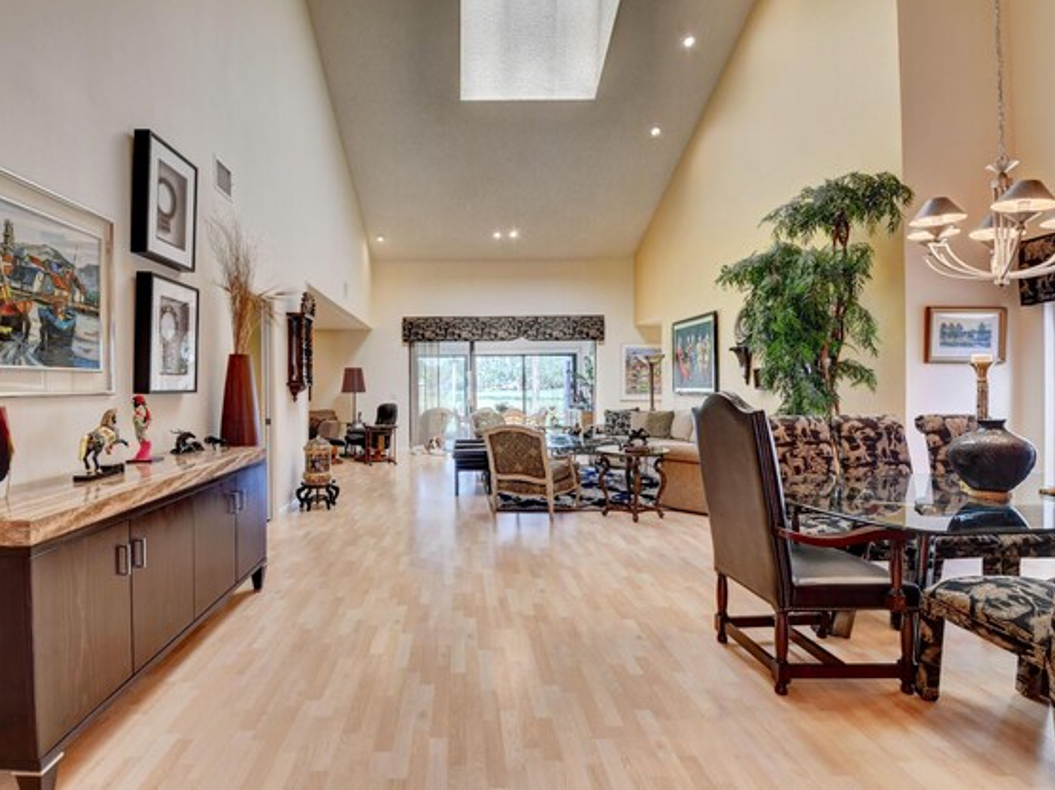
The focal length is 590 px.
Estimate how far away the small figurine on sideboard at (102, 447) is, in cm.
232.5
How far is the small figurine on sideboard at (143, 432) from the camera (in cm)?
280.3
